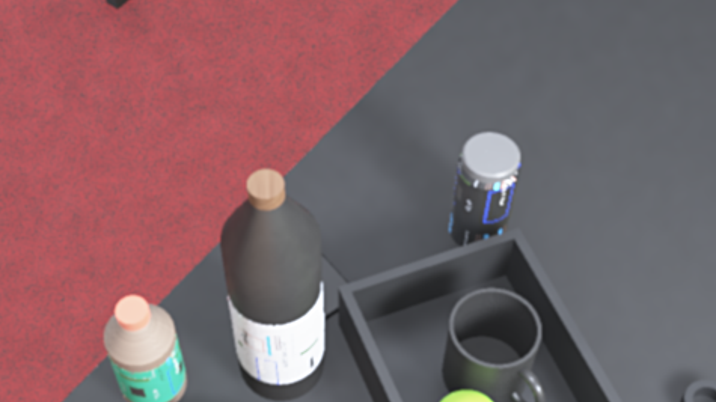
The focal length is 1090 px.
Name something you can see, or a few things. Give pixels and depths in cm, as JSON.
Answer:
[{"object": "jar", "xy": [484, 188], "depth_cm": 111.4}, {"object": "bottle", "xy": [145, 356], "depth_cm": 100.8}]

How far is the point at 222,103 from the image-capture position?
2357 mm

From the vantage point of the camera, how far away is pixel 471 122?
132.4 centimetres

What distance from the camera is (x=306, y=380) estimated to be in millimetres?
1087

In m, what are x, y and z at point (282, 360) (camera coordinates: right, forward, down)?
(-0.072, 1.033, 0.152)

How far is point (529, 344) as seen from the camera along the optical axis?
3.570 feet

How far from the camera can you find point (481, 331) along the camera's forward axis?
113.7 centimetres

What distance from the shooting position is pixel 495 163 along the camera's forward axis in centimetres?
110.9

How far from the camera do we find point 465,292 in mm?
1180

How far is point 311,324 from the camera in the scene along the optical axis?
1.008m

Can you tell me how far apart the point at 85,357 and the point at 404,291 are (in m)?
1.036

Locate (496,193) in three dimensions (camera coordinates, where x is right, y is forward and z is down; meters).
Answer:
(0.140, 1.120, -0.007)
